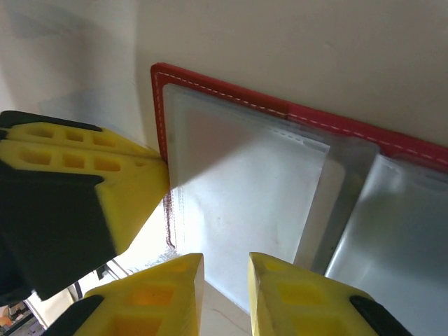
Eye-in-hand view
(1) Tell me the up/down offset of the red cover located at x=394, y=143 relative to the end effector's line of sight in the wrist image.
Solution: up: 4.8 cm
(2) In which direction and by how much should the end effector translate sideways to align with the red cover located at x=394, y=143?
Solution: right: 3.9 cm
